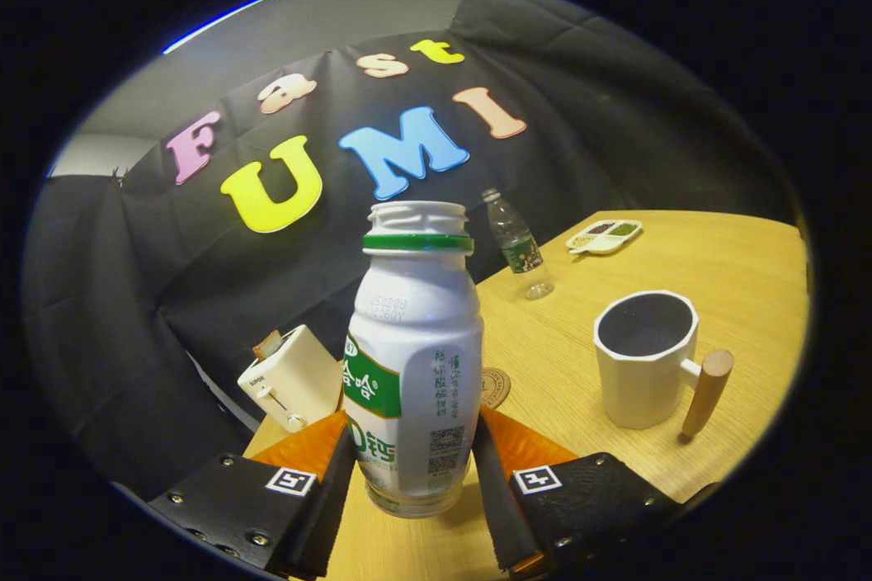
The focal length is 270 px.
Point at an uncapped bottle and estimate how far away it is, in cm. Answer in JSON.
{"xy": [413, 357], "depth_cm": 7.9}
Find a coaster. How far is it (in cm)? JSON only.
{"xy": [496, 387], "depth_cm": 28.6}
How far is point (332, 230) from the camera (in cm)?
69.6
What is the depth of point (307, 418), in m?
0.34
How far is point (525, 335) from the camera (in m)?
0.36
